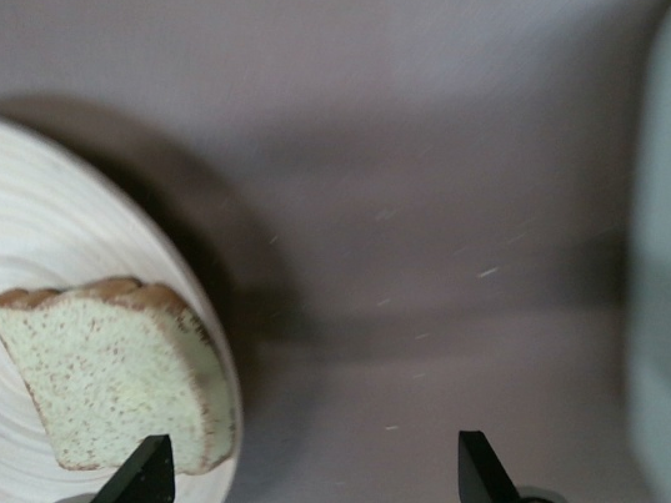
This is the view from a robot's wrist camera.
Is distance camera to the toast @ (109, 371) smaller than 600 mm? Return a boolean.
true
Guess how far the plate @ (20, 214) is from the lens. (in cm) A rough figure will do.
26 cm
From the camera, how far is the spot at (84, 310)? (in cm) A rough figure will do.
25 cm
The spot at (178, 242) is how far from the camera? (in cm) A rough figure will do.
27 cm
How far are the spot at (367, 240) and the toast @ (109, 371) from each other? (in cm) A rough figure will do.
15 cm
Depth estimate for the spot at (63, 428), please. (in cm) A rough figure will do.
29 cm
